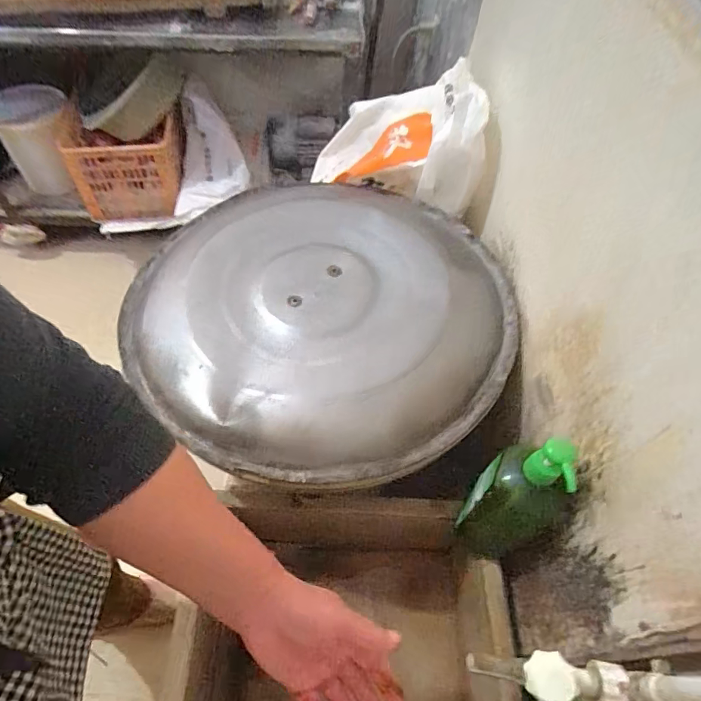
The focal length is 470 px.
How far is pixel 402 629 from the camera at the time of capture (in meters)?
0.819

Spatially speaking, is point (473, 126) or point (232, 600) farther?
point (473, 126)

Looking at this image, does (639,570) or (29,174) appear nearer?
(639,570)

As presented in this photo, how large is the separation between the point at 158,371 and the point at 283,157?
1565 mm

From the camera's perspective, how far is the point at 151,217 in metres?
1.715

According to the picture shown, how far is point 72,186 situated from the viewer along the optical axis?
173.9 centimetres

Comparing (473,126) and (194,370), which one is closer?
(194,370)

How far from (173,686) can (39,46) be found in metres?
1.717

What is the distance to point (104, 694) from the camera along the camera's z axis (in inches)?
36.90

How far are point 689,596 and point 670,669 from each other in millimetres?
71

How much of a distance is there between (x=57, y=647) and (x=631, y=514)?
0.686 metres

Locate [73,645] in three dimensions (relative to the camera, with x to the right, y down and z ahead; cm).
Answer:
(-36.8, 39.1, 56.6)

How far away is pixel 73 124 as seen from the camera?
1.594m

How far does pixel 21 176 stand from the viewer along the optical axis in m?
1.829

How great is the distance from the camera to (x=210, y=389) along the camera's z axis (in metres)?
0.651

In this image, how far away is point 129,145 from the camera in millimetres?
1538

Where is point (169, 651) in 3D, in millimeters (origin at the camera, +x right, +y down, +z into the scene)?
(-423, 701, 1009)

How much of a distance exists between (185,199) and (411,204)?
0.984 m

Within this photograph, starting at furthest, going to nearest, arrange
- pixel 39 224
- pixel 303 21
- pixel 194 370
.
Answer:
pixel 39 224 > pixel 303 21 > pixel 194 370

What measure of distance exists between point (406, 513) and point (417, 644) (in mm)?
263

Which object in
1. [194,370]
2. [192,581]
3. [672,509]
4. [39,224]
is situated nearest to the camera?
[192,581]

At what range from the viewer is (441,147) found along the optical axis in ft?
2.908

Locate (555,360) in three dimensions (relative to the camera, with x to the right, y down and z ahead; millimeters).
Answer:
(275, 15, 658)
